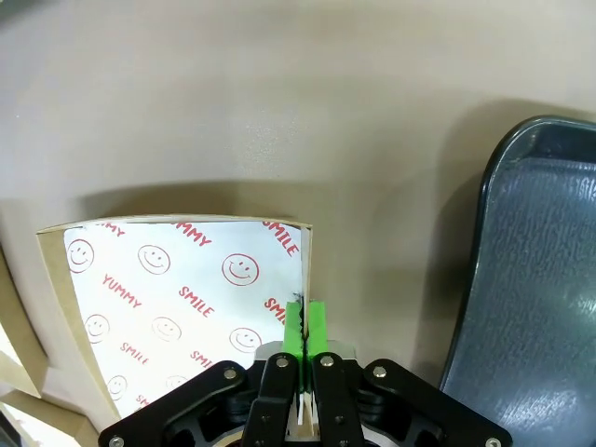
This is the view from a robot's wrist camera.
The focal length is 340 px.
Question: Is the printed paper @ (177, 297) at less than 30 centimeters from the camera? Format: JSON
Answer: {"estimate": true}

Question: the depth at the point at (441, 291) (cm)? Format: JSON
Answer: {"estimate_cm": 15.5}

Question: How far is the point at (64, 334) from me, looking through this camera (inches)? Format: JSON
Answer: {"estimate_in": 7.3}

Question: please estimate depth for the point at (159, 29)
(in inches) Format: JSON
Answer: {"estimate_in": 4.5}

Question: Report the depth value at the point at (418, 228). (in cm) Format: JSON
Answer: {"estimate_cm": 14.3}

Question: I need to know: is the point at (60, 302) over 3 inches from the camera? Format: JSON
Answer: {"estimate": true}

